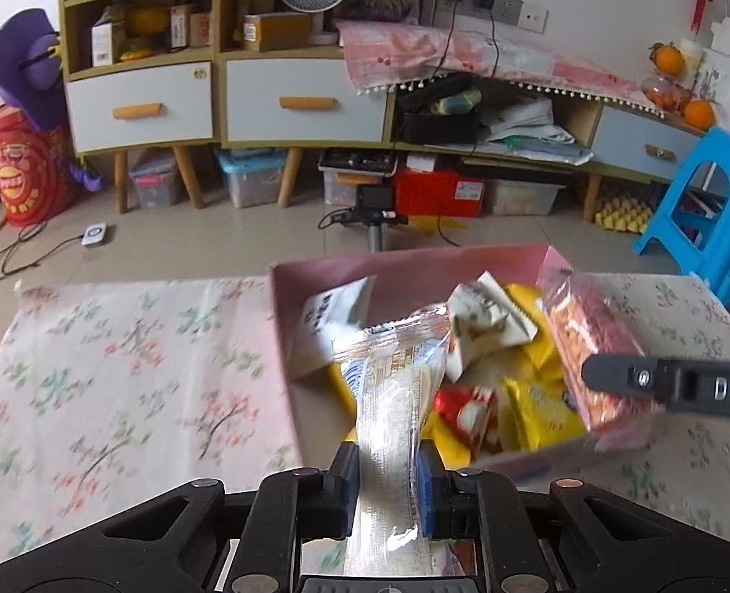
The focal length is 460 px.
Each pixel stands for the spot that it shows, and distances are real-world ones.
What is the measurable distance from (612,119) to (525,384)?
1.051 m

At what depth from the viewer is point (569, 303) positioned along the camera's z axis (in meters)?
0.215

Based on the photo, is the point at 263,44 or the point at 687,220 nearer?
the point at 263,44

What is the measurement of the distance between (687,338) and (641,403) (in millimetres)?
295

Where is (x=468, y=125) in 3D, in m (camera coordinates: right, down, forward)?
(0.240, -0.412, 1.026)

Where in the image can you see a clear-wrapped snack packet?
(391, 403)

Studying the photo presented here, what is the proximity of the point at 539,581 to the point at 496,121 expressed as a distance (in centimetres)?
116.1

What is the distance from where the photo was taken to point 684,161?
109.0cm

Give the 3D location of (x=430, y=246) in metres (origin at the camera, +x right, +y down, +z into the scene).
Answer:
(0.152, -0.120, 1.071)

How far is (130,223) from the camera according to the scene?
3.501 ft

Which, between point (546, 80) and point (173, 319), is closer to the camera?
point (173, 319)

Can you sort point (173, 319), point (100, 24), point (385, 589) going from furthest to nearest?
1. point (100, 24)
2. point (173, 319)
3. point (385, 589)

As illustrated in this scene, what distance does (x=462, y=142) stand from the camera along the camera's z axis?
1.053m

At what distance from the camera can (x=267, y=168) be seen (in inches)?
43.28

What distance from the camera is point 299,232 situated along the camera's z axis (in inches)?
42.62

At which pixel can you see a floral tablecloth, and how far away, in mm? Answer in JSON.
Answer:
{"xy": [114, 384], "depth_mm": 298}

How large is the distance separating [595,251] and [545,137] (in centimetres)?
34.2

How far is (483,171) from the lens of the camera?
1.118 meters

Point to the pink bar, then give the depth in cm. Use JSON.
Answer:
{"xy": [575, 328], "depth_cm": 20.9}

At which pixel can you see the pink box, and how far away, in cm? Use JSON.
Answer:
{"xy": [283, 341], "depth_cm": 29.2}

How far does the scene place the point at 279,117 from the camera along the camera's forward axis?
3.219 ft
